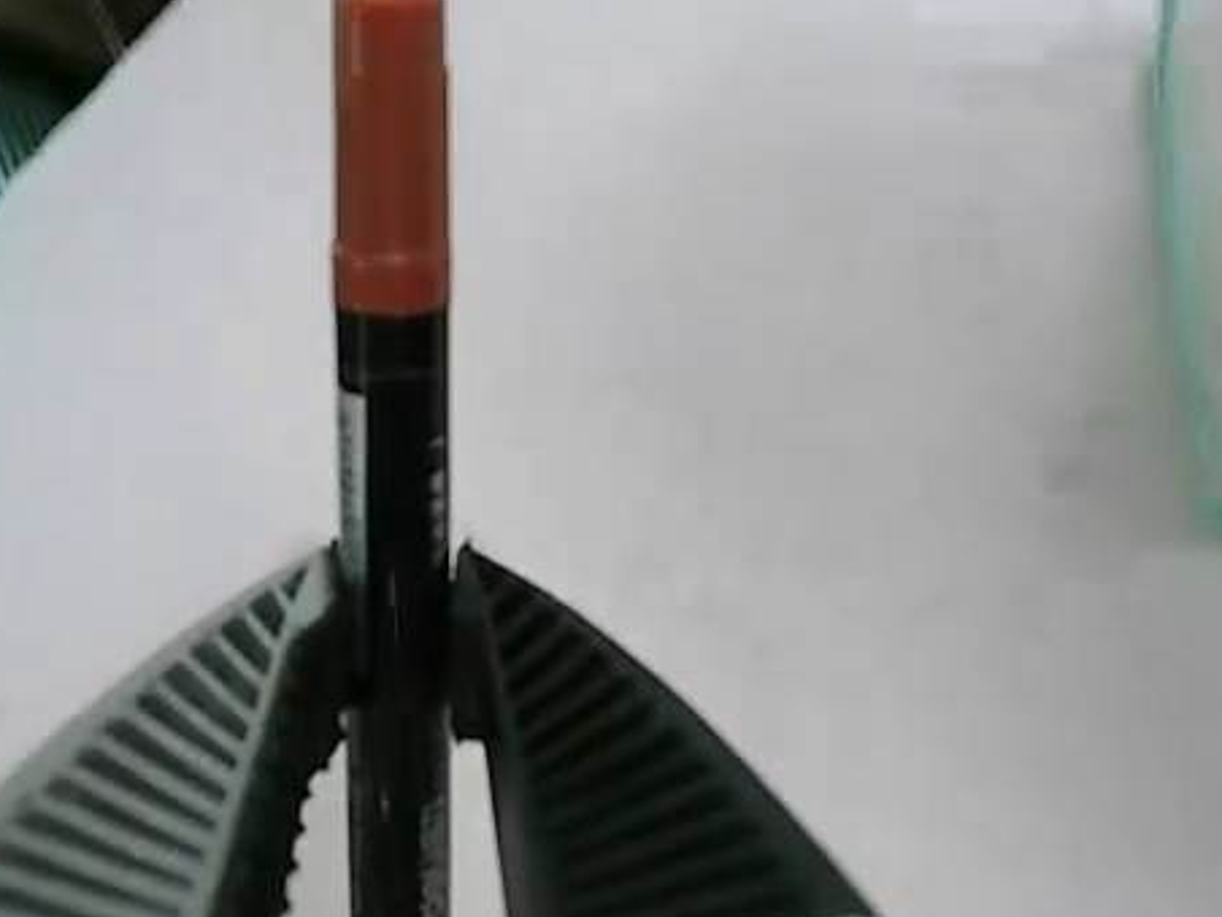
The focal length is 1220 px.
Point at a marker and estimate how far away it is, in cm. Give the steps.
Location: (393, 109)
Opposite edges: (342, 499), (448, 498)
Size in pixels = sqrt((448 - 342)^2 + (499 - 498)^2) = 106 px
True size: about 1.0 cm
Distance = focal length * true size / size in pixels = 1220 * 1.0 / 106 = 11.5 cm
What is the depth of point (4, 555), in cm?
48.7
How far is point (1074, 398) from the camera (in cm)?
29.2
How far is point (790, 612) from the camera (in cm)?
31.7
